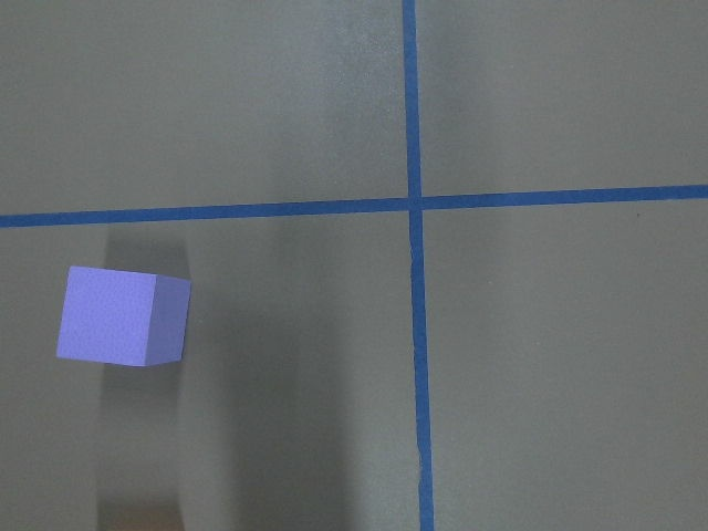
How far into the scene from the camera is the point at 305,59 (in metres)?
0.404

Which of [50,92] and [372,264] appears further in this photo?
[50,92]

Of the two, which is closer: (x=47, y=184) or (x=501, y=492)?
(x=501, y=492)

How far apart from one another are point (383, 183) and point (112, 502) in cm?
31.7

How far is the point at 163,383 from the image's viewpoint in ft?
1.274

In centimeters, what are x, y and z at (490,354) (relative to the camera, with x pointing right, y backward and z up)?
(10.0, -37.4, -6.7)

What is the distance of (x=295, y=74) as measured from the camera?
0.403 meters

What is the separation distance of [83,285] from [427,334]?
0.788 ft

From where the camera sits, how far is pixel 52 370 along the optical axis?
39.5 centimetres

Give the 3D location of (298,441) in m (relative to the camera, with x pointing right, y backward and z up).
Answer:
(-0.042, -0.378, -0.132)

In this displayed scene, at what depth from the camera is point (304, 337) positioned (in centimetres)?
38.4

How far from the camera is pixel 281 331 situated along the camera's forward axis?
1.266 ft

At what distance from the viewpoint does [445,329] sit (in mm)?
378

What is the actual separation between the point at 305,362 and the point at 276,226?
0.106 m

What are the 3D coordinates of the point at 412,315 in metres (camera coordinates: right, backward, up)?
(0.043, -0.381, -0.039)

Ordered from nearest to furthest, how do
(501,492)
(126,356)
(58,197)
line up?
(126,356) < (501,492) < (58,197)

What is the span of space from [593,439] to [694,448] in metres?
0.070

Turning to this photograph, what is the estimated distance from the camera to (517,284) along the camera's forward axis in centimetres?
37.8

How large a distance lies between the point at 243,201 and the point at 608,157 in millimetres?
278

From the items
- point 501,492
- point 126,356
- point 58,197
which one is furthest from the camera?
point 58,197

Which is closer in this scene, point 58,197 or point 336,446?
point 336,446

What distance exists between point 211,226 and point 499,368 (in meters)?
0.243

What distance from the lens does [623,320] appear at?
37.0cm
